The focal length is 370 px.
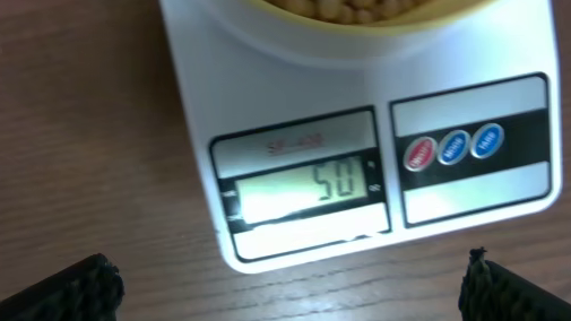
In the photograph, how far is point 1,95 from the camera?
164 mm

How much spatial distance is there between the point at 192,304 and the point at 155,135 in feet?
0.270

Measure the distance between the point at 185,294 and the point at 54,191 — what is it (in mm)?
77

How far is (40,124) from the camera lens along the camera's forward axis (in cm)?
16.6

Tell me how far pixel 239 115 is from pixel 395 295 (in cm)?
11.6

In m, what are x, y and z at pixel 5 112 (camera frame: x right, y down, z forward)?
(-0.125, -0.021, 0.165)

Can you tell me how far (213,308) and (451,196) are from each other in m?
0.122

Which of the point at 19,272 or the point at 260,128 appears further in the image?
the point at 19,272

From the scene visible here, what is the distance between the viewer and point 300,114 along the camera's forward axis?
14.6 cm

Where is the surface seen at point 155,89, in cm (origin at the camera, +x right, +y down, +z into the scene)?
(-5.8, -3.2, 16.5)

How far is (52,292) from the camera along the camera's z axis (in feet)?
0.245

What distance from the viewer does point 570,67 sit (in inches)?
6.68

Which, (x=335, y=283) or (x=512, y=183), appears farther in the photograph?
(x=335, y=283)

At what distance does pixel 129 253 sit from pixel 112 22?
0.106 metres

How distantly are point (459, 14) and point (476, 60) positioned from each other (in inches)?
2.84

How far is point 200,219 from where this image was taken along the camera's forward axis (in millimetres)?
173

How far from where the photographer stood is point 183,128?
168 mm

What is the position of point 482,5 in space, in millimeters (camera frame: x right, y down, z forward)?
(47, -37, 84)

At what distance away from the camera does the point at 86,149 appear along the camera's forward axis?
6.60 inches

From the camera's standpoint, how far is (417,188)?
0.512 feet

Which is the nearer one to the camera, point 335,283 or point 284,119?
point 284,119
